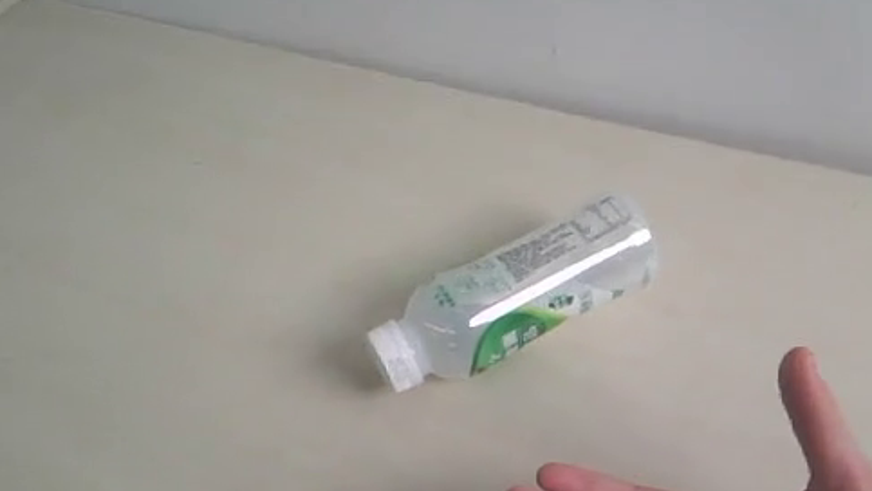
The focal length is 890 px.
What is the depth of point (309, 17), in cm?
73.6
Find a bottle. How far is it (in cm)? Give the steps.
Pixel: (481, 311)
Edge pixels: (378, 364), (646, 230)
Size in pixels = √((646 - 378)² + (364 - 230)²) = 300 px
Physical size ≈ 17.1 cm
Depth = focal length × physical size / size in pixels = 890 × 17.1 / 300 = 50.7 cm
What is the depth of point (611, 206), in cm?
51.7
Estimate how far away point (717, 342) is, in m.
0.525
